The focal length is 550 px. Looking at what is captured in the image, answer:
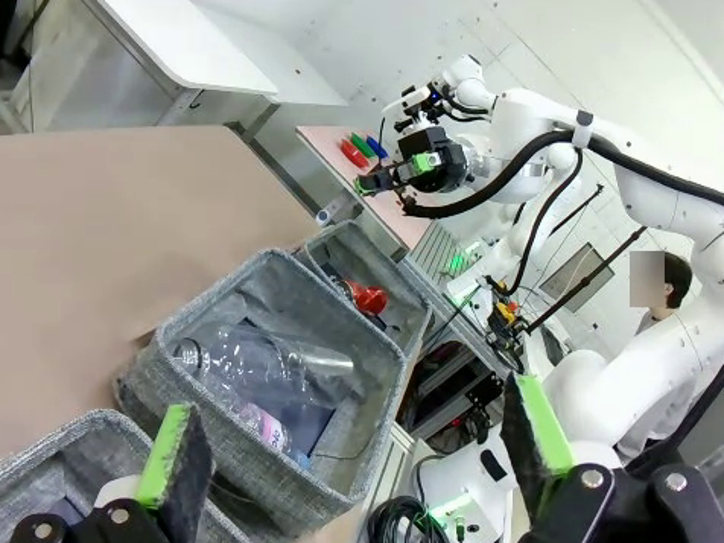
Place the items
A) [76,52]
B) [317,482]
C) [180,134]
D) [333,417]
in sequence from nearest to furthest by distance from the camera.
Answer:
[317,482] < [333,417] < [180,134] < [76,52]

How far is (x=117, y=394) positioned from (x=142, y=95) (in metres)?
2.054

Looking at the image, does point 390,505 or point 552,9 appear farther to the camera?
point 552,9

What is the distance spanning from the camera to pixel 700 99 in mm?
2813

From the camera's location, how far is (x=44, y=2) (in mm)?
1910

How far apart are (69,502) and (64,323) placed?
0.178 metres

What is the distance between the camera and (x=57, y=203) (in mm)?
540

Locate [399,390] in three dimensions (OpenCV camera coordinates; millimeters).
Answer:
(41, 128, 588)

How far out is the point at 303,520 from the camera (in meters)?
0.425

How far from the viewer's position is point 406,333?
93.9 cm

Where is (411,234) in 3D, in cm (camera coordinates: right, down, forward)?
(18.1, -13.3, 200.5)

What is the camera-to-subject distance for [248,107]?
3.236m

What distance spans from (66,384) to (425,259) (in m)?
1.775

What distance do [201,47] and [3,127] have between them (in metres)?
1.081

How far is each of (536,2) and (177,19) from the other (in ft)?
7.761

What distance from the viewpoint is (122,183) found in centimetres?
66.4

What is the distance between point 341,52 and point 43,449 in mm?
3347

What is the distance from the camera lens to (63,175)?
57.8 centimetres

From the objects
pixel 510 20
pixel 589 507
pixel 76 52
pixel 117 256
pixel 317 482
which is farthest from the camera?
pixel 510 20

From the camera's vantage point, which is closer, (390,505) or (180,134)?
(390,505)

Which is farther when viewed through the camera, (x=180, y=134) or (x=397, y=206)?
(x=397, y=206)

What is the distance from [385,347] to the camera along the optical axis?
26.17 inches

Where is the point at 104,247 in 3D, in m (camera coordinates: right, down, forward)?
(-0.282, -0.026, 0.559)
